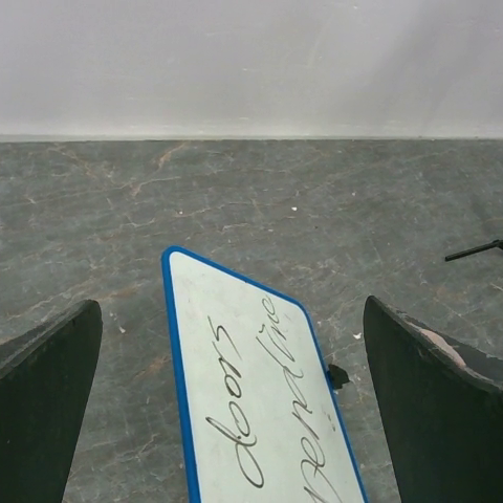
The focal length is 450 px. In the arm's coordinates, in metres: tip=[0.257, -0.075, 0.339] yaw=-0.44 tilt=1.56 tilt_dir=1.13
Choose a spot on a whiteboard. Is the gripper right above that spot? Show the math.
Whiteboard: pixel (267, 453)
Where the gripper would land: (211, 455)
Offset right in the picture ≈ 0.044 m
Offset up in the picture ≈ 0.013 m
Picture right, in the arm's axes = (cos(yaw), sin(yaw)) = (cos(-0.44), sin(-0.44)) = (0.905, -0.426)
Picture up, in the arm's axes = (-sin(yaw), cos(yaw)) = (0.426, 0.905)
Move = offset right * picture right + offset up * picture up = 0.044 * (0.905, -0.426) + 0.013 * (0.426, 0.905) = (0.045, -0.007) m
Goal = tip + move = (0.257, -0.075) + (0.045, -0.007) = (0.302, -0.082) m
Distance to move = sqrt(0.045^2 + (-0.007)^2) = 0.046 m
Lined up (within 0.02 m)? 0.046 >= 0.02, so no
